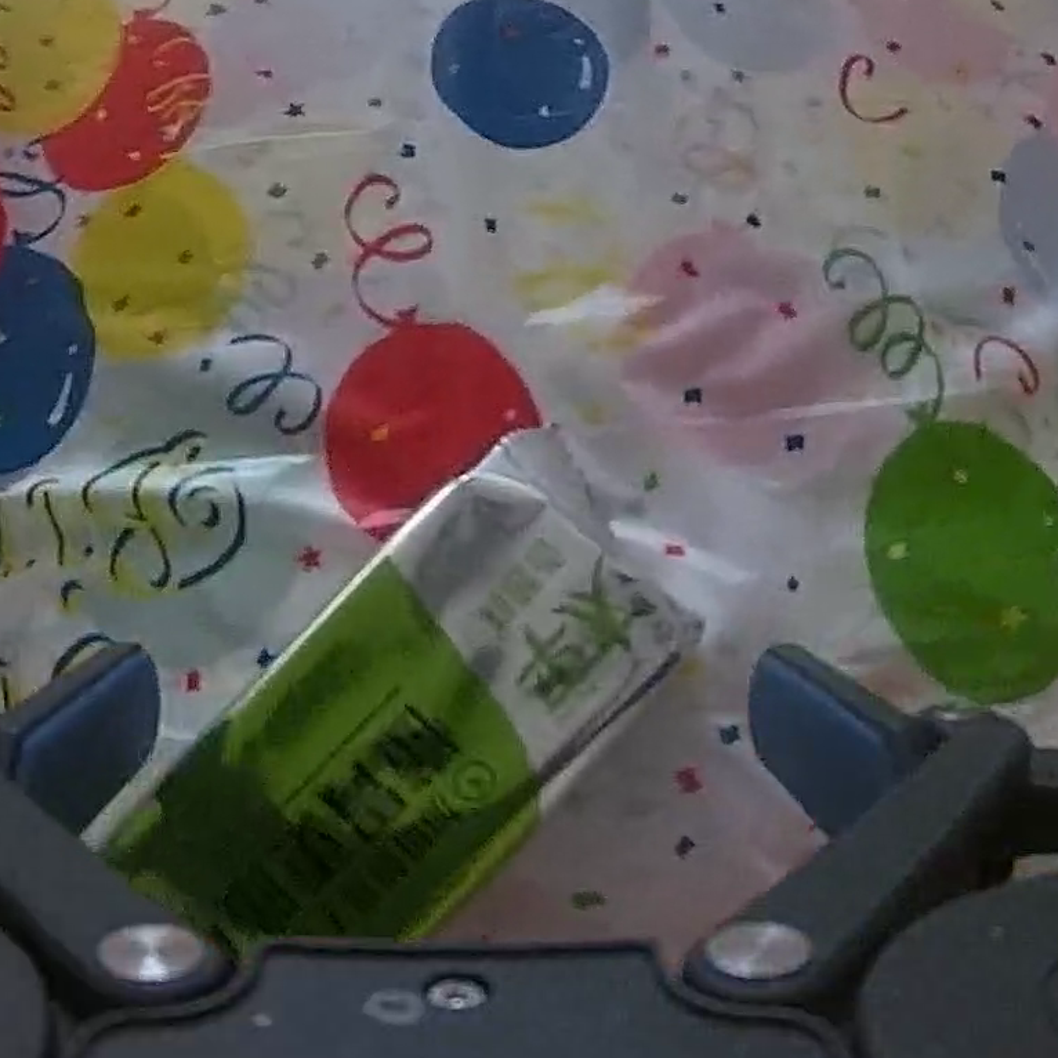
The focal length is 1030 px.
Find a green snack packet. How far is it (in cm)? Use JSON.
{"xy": [401, 763], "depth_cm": 14.2}
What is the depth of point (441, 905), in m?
0.136
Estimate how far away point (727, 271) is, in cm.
19.2
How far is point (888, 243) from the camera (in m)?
0.192
